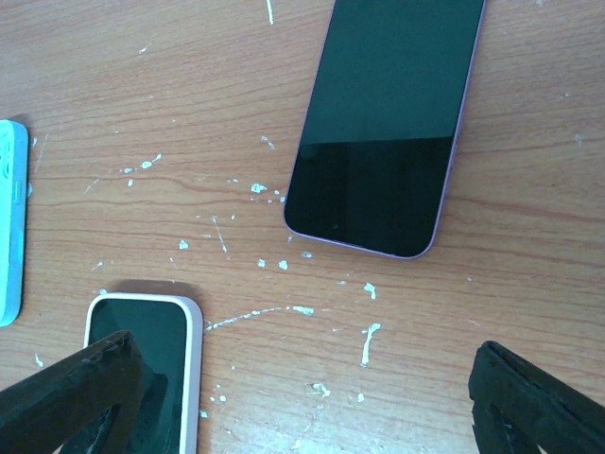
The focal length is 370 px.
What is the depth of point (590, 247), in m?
0.14
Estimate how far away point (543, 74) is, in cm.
15.4
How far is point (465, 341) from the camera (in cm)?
15.4
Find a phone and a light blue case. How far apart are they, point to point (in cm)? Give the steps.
Phone: pixel (369, 183), depth ≈ 16.8 cm
Light blue case: pixel (15, 245), depth ≈ 25.9 cm
Gap in the image plane ≈ 23.6 cm
Depth gap = 25.9 - 16.8 = 9.1 cm
Total distance = sqrt(gap in the image plane^2 + depth gap^2) = sqrt(23.6^2 + 9.1^2) = 25.3 cm
